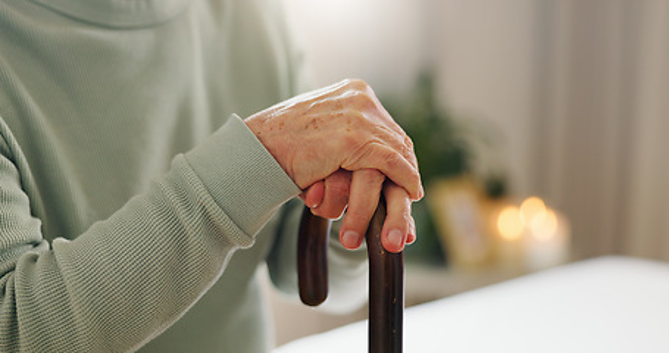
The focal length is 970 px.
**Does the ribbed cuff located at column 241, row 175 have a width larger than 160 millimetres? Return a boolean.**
False

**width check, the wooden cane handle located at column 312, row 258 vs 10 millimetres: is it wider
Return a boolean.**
True

